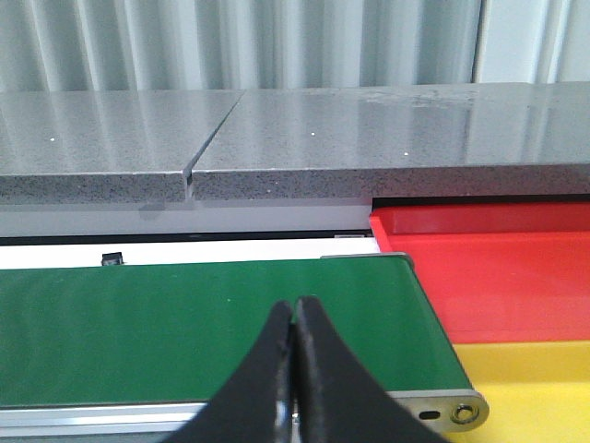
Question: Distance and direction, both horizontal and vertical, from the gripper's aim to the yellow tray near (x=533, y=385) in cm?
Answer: Right: 17.4 cm, then down: 16.9 cm.

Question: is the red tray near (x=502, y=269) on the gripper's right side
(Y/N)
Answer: Y.

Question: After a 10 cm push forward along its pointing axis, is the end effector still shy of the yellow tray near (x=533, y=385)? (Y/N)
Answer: Y.

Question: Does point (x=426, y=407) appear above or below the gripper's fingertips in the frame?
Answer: Below.

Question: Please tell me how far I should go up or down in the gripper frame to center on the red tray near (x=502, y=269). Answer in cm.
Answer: Down: 16.0 cm.

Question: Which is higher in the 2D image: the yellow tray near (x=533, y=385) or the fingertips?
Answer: The fingertips.

